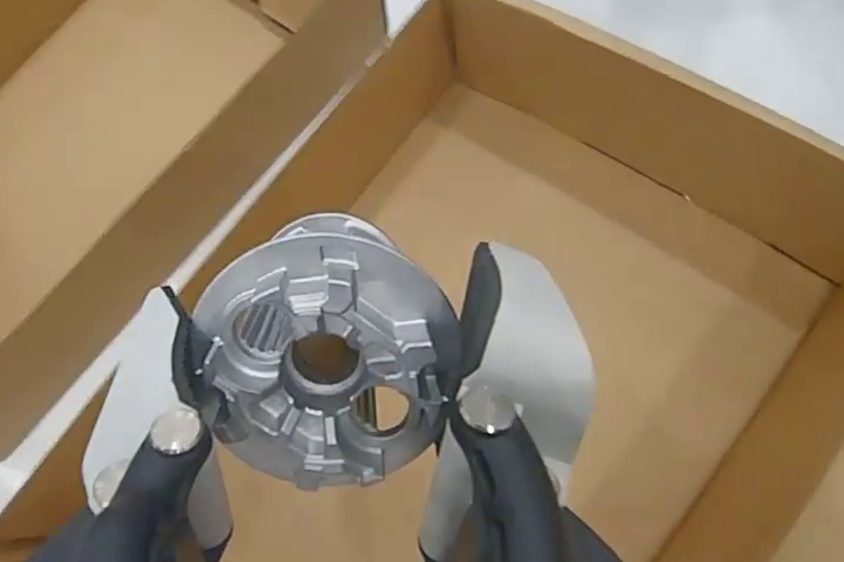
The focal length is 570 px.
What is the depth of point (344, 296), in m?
0.108
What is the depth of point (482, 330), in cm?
9.6
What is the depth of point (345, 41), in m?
0.282
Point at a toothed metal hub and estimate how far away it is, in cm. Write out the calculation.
Position in the image: (322, 316)
Opposite edges: (255, 249), (397, 468)
Size in the image = √((397 - 255)² + (468 - 249)²) = 261 px
Physical size ≈ 5.2 cm
Depth = focal length × physical size / size in the image = 570 × 5.2 / 261 = 11.4 cm
